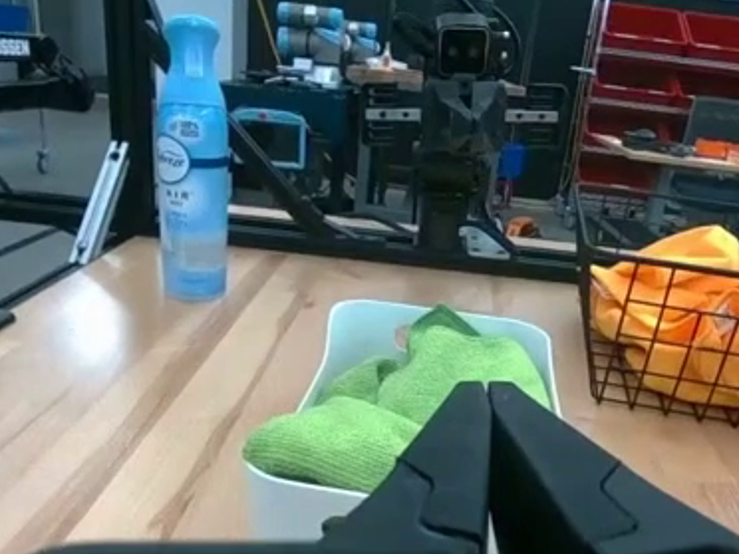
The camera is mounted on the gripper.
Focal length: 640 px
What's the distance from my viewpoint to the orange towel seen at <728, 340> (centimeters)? 44.4 cm.
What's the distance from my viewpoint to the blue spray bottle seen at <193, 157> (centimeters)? 54.1 cm.
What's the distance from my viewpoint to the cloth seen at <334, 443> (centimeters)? 25.2 cm.
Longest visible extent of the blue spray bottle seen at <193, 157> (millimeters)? 239 mm.
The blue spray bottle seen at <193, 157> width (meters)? 0.059 m.
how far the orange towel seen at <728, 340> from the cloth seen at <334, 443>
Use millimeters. 312 mm.
